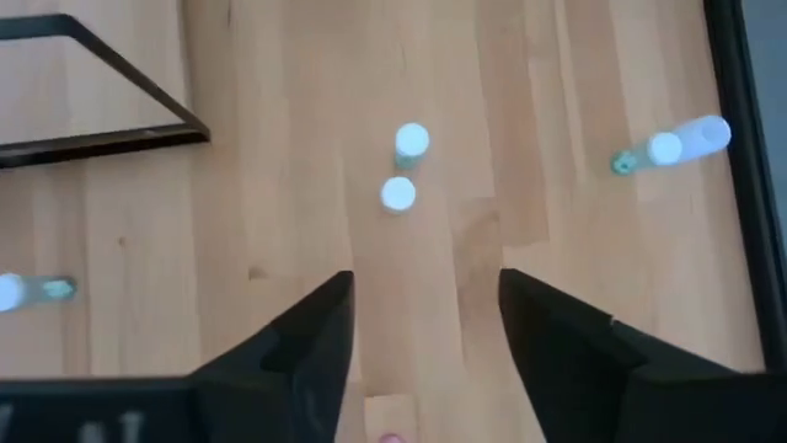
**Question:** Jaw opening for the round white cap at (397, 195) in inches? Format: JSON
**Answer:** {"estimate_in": 1.0}

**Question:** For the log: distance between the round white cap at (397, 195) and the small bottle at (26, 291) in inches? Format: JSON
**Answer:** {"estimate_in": 11.8}

